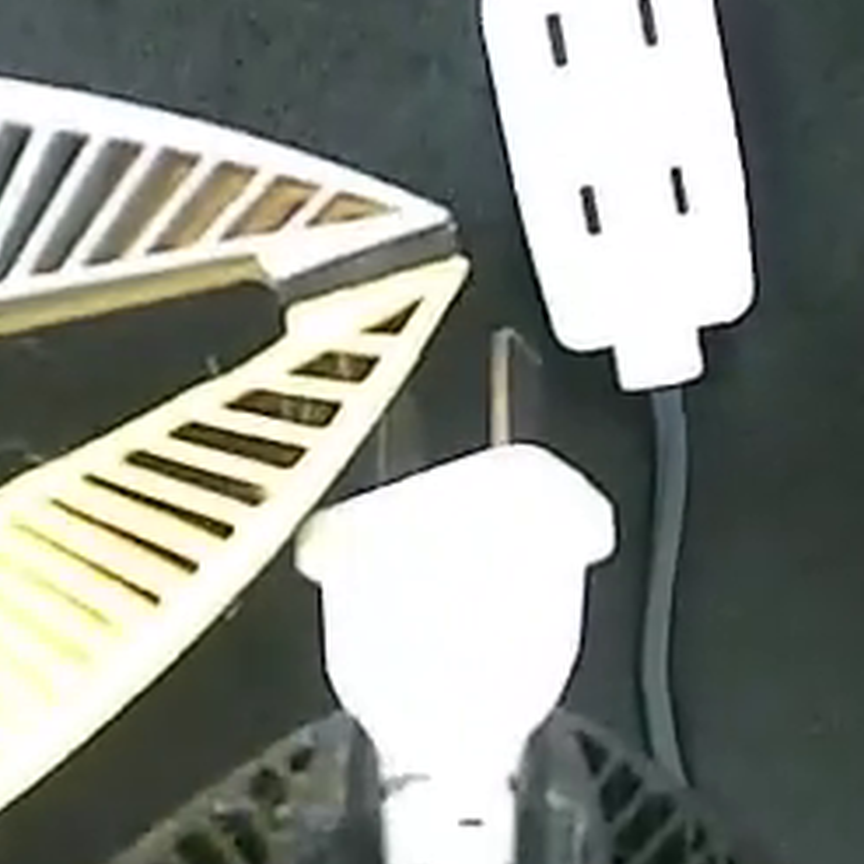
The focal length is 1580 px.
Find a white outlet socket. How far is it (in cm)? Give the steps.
Location: (624, 124)
Opposite edges: (516, 192), (739, 148)
Span in pixels = √((739 - 516)² + (192 - 148)²) = 227 px
Physical span ≈ 3.0 cm
Depth = focal length × physical span / span in pixels = 1580 × 3.0 / 227 = 20.9 cm
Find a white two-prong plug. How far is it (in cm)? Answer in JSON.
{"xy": [452, 571], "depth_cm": 12.8}
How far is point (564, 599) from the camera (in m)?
0.130
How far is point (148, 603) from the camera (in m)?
0.126
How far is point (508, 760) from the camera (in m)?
0.128
